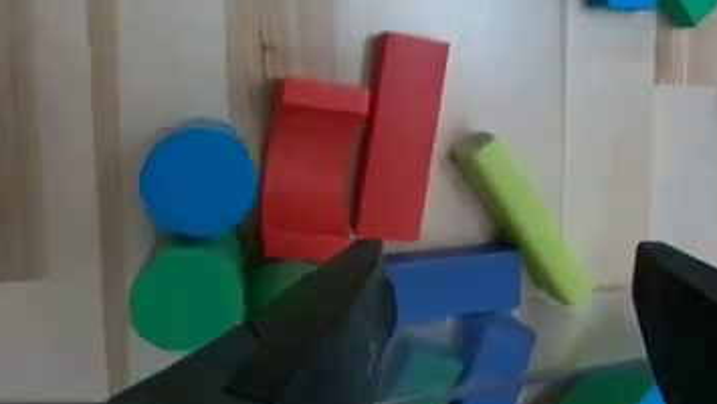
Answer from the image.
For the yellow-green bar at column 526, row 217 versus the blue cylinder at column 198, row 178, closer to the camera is the blue cylinder.
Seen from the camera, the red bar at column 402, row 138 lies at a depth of 23.6 centimetres.
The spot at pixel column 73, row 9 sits 22.5 centimetres from the camera.
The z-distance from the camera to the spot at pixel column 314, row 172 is 22.6 centimetres.
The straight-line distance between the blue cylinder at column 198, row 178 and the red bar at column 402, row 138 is 8.1 centimetres.
